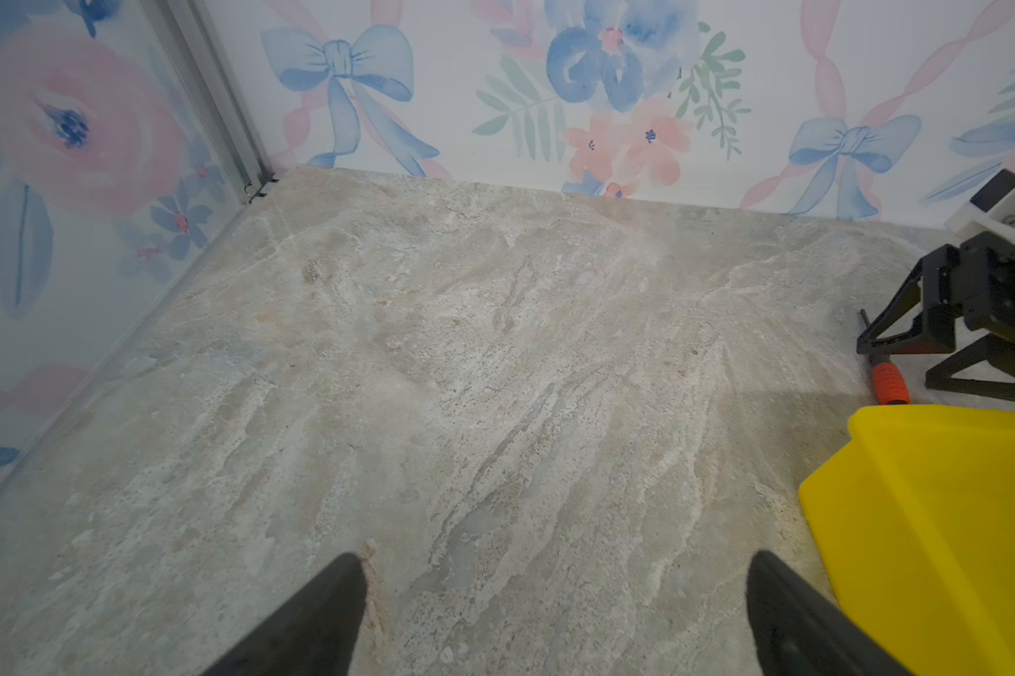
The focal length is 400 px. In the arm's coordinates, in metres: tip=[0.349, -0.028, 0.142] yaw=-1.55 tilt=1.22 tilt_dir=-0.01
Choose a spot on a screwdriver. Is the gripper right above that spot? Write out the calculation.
Screwdriver: pixel (888, 383)
Going straight down, the gripper lands at: (530, 658)
Offset right in the image ≈ 0.273 m
Offset up in the image ≈ 0.160 m
Image right, in the arm's axes = (cos(yaw), sin(yaw)) = (cos(-1.55), sin(-1.55)) = (0.021, -1.000)
Image up, in the arm's axes = (-sin(yaw), cos(yaw)) = (1.000, 0.021)
Move = offset right × image right + offset up × image up = 0.273 × (0.021, -1.000) + 0.160 × (1.000, 0.021) = (0.166, -0.270) m
Target = tip + move = (0.349, -0.028) + (0.166, -0.270) = (0.515, -0.298) m
Length of the move = √(0.166² + (-0.270)²) = 0.317 m
Lined up (within 0.02 m)? 0.317 ≥ 0.02, so no
